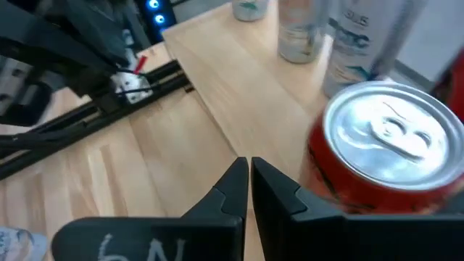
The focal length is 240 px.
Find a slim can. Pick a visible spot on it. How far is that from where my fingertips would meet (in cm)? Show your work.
Where the fingertips would meet: at (253, 168), depth ≈ 10.9 cm
Slim can: at (303, 14), depth ≈ 24.2 cm
Forward = object depth - fingertip depth = 24.2 - 10.9 = 13.3 cm
Right of the fingertips ≈ 6.5 cm
Down from the fingertips ≈ -13.6 cm
Total distance = √(forward² + right² + down²) = √(13.3² + 6.5² + (-13.6)²) = 20.1 cm
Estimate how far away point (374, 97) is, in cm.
11.3
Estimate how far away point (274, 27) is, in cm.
34.9
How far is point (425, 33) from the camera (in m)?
1.626
